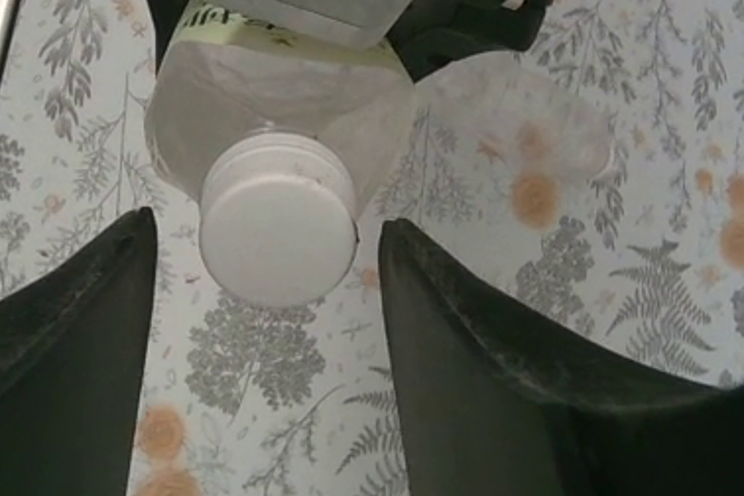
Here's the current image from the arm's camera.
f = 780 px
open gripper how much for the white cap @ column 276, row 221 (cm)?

2.8

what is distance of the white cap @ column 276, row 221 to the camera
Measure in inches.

5.5

